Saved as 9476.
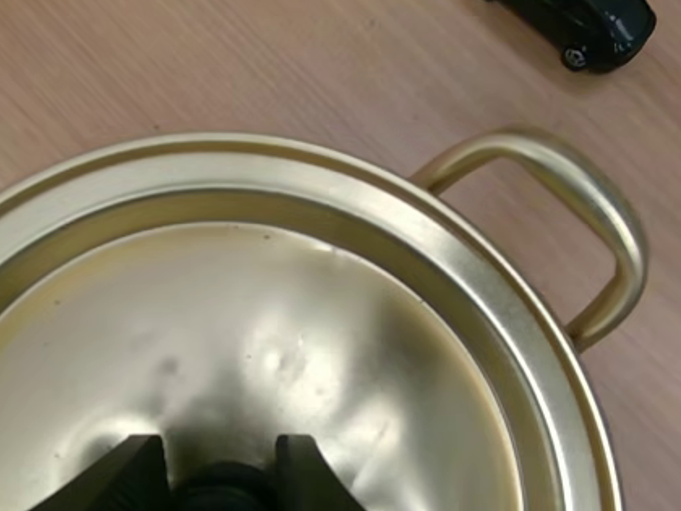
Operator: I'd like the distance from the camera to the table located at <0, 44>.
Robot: 219 millimetres
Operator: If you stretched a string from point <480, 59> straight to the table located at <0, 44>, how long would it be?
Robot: 174 millimetres
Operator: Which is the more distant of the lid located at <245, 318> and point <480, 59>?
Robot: Point <480, 59>
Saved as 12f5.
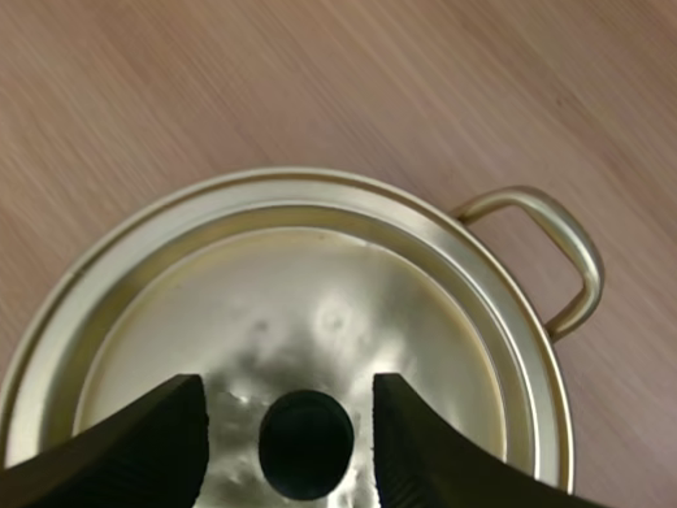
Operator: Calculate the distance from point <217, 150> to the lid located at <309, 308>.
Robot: 118 millimetres
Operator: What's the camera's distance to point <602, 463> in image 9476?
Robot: 139 millimetres
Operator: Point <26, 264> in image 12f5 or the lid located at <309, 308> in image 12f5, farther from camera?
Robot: Point <26, 264> in image 12f5
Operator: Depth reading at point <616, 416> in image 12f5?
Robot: 235 millimetres
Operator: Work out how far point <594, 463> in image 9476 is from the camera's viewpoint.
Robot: 140 millimetres
